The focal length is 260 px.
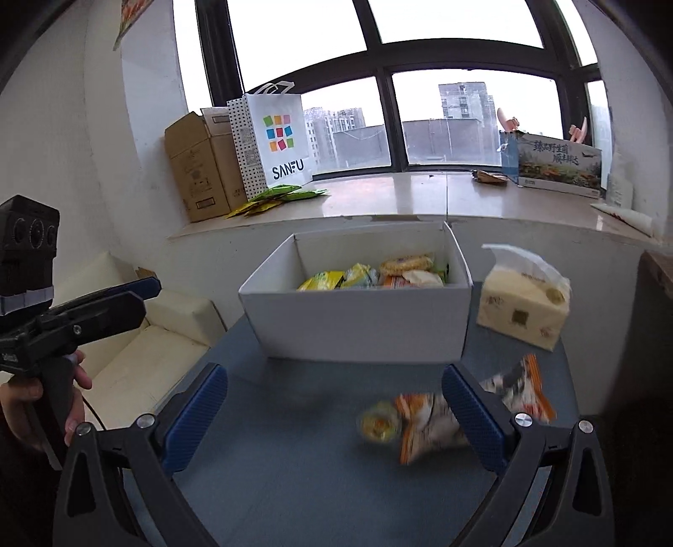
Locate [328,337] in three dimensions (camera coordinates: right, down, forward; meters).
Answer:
(-0.004, 0.059, 0.327)

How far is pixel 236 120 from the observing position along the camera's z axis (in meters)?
0.680

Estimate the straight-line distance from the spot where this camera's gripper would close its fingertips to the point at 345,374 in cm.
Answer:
21.3

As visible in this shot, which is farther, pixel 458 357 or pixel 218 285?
pixel 218 285

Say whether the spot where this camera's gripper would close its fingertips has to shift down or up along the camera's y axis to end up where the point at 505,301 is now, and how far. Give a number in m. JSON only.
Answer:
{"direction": "up", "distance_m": 0.023}

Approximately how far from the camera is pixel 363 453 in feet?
0.752

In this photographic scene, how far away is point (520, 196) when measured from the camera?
1.470 feet

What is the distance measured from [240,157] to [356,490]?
0.923m

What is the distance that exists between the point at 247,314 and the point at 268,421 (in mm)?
146

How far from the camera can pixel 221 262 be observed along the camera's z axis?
0.720m

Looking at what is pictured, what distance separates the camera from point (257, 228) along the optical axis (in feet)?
1.939

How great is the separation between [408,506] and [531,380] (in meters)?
0.172

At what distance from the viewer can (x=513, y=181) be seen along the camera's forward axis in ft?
1.855

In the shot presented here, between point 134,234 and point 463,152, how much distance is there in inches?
55.15

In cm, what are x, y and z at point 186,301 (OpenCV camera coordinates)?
(-55.5, 3.9, 88.3)

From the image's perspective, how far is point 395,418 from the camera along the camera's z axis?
0.739ft

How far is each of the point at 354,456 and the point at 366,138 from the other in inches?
40.26

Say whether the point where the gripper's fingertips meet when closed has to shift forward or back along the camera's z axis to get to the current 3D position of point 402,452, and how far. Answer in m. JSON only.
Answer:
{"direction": "forward", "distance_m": 0.076}

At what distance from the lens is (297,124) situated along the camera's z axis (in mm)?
865

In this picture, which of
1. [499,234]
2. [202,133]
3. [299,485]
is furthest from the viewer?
[202,133]

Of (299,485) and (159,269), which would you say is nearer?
(299,485)

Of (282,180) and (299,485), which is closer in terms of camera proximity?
(299,485)

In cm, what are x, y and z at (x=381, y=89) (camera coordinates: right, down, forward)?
(18.2, -73.7, 72.1)

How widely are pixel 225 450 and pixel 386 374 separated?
22.5 centimetres

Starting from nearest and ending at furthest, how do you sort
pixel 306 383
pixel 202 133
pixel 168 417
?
pixel 168 417
pixel 306 383
pixel 202 133

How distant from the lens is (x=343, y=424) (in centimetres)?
26.5

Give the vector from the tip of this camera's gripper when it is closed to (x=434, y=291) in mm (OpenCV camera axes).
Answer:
(105, -36, 123)
